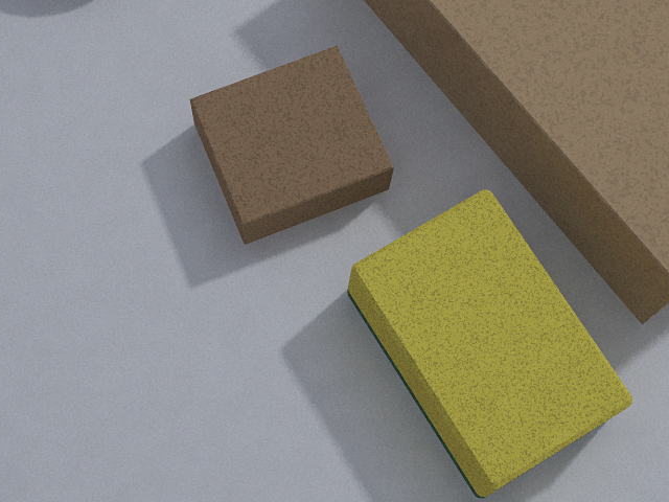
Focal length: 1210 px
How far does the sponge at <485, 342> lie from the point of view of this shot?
52.0 centimetres
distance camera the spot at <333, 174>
55.0 centimetres
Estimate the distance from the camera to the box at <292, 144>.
55.4 centimetres
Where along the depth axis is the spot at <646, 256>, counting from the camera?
51.7 centimetres
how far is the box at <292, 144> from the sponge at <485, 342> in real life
12.7 centimetres
